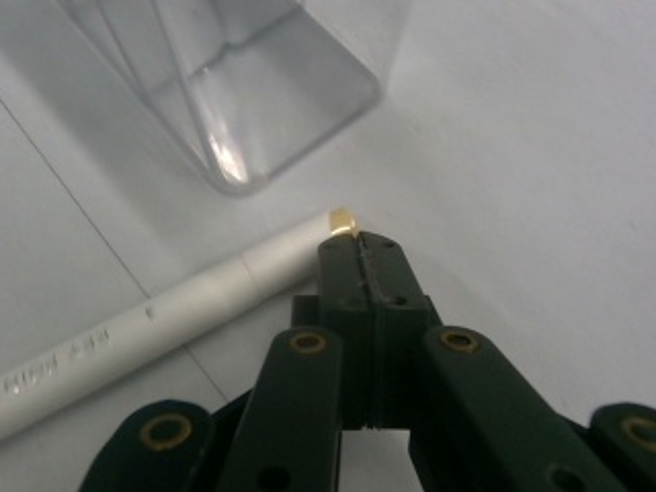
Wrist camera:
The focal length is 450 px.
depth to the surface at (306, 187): 12.2 centimetres
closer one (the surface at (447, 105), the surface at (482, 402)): the surface at (482, 402)
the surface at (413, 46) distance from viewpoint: 14.1 centimetres
